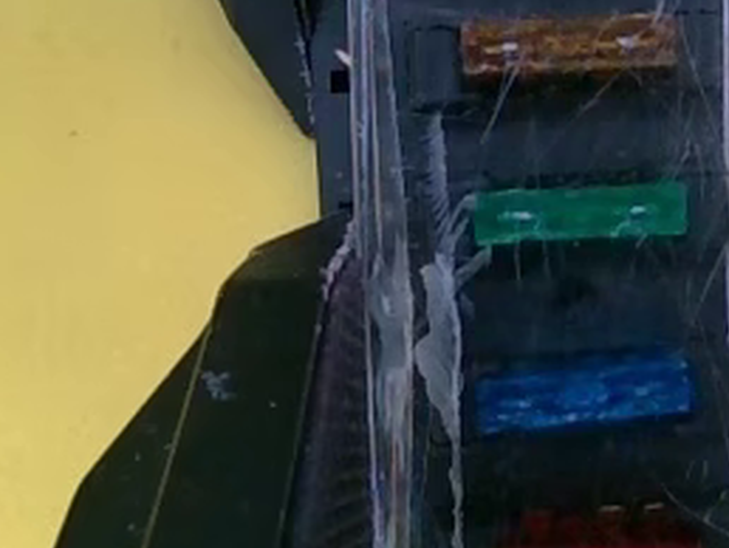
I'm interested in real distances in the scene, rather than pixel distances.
distance from the spot at (199, 456) to the spot at (131, 128) is roughly 6.1 cm
The camera is separated from the spot at (470, 128) by 9.6 cm.
Along the camera's viewing axis, the spot at (252, 266) is 8.9 cm out.
How much farther the spot at (131, 128) is than the spot at (309, 233) from the camera: 2.7 cm.
As the crow flies, the spot at (470, 128) to the spot at (252, 266) is 2.3 cm.
The spot at (21, 207) has a depth from the camera of 12.4 cm.
From the viewpoint of this photo, the spot at (199, 456) is 6.8 cm away.
The distance from the camera to the spot at (168, 69) is 12.1 cm.
